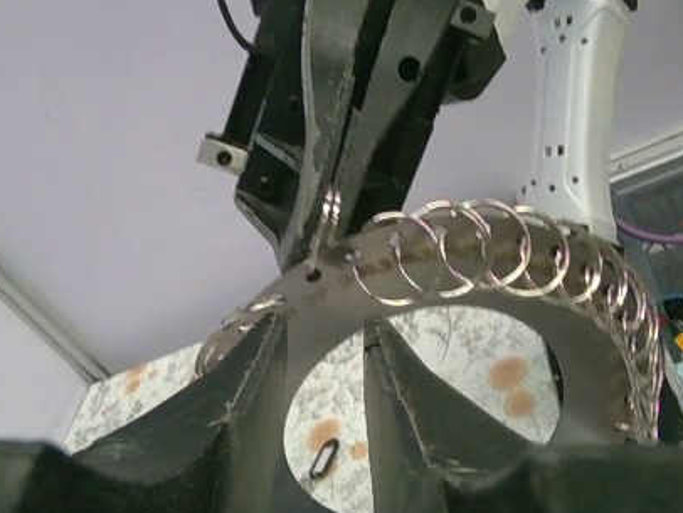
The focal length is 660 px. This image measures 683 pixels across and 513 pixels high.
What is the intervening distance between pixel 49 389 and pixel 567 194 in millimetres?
843

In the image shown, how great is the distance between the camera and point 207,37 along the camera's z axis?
2.467 feet

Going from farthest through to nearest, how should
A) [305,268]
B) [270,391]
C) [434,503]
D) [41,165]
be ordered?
1. [41,165]
2. [305,268]
3. [270,391]
4. [434,503]

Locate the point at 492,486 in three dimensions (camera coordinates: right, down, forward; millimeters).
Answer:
(10, 15, 43)

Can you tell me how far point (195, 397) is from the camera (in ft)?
0.312

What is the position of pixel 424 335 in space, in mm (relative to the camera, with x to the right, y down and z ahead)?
(91, 87, 724)

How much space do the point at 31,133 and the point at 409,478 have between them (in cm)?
89.3

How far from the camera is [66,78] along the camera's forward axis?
2.596 feet

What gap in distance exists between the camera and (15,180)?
88.2cm

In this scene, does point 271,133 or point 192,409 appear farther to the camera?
point 271,133

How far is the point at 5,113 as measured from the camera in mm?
824

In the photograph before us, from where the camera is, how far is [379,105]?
197mm

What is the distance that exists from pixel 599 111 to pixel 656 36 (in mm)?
295

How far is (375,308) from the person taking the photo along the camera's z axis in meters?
0.157

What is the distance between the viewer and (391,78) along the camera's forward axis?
0.663 feet

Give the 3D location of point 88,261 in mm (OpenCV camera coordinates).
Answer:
(-373, 7, 955)

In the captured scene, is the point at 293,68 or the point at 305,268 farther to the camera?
the point at 293,68

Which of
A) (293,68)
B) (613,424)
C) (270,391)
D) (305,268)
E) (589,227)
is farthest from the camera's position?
(589,227)

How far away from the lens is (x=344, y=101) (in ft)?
0.624

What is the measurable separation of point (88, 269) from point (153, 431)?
37.45 inches

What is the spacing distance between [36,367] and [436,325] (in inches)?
25.13

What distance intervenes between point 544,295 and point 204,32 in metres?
0.679

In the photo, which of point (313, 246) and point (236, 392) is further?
point (313, 246)
